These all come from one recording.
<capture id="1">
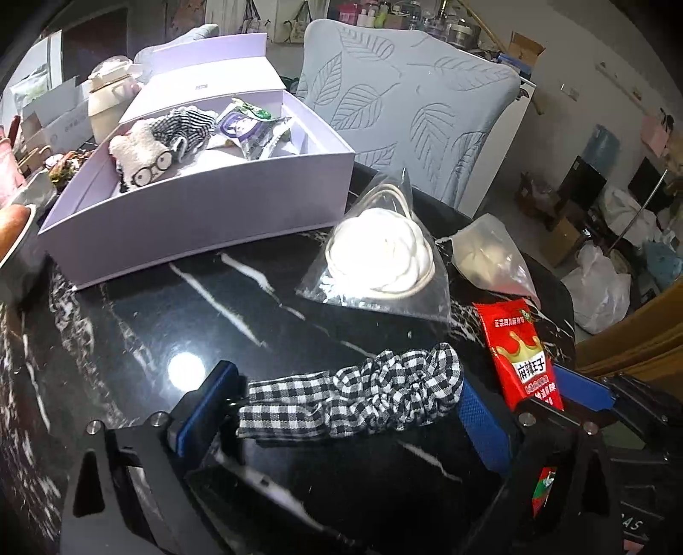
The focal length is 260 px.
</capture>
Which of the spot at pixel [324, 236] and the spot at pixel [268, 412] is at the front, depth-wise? The spot at pixel [268, 412]
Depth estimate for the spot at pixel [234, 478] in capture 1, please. 0.086 metres
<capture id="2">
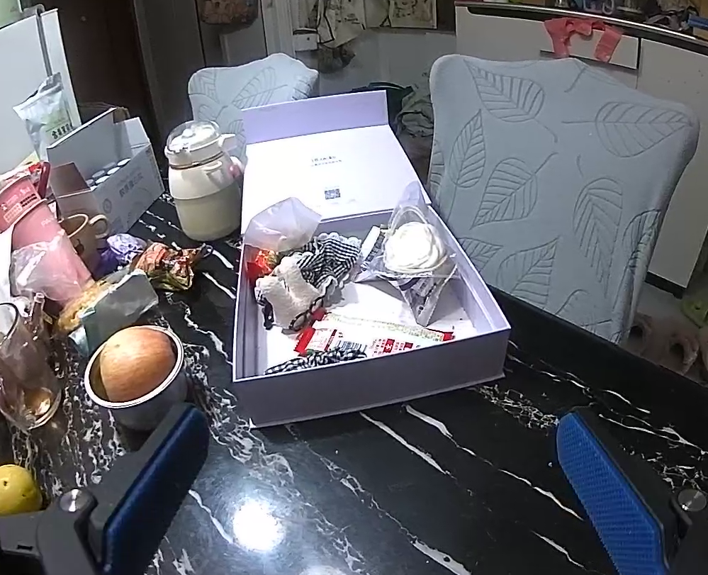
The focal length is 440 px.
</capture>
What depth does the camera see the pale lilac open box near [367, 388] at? 0.338 metres
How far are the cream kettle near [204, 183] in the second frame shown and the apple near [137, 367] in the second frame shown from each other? 0.299 metres
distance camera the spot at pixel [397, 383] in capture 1 0.093 metres
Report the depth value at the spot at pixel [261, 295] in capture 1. 0.146 metres
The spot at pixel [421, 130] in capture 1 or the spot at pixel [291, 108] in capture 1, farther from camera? The spot at pixel [421, 130] in capture 1
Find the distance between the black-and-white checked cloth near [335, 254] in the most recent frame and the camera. 0.470 metres
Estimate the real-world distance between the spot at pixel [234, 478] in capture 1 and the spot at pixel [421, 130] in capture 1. 0.523 metres
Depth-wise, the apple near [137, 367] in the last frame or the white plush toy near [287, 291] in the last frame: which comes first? The apple
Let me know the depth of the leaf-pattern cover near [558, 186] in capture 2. 0.593 metres
